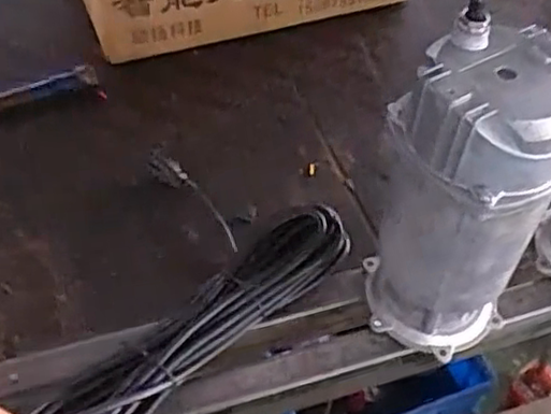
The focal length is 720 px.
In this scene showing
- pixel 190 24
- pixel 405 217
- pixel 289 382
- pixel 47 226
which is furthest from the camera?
pixel 190 24

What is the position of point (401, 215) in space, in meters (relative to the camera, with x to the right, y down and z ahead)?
(0.100, 0.006, 0.567)

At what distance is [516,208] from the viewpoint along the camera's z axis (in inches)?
19.66

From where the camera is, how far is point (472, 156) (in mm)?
475

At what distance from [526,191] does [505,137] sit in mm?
54

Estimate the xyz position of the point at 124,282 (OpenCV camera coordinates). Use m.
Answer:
(-0.150, 0.074, 0.723)

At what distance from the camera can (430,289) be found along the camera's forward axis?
60.8cm

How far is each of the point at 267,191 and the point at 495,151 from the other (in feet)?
1.311

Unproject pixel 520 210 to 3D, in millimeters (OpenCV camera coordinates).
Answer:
(173, 2, 503)

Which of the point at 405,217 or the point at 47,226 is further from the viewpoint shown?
the point at 47,226

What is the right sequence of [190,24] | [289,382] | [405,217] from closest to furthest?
1. [405,217]
2. [289,382]
3. [190,24]

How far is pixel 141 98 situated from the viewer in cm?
90.5

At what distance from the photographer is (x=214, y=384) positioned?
25.60 inches

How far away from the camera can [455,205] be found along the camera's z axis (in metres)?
0.513

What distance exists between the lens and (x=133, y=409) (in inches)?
23.35

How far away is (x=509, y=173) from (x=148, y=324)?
36.2cm

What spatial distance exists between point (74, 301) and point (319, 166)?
0.312 metres

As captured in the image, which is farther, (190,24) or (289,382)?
(190,24)

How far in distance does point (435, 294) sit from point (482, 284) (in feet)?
0.138

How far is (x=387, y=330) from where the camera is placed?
2.253 feet

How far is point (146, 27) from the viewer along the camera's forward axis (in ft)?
3.036

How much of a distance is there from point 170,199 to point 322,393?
10.92 inches

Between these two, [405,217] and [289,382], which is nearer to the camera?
[405,217]
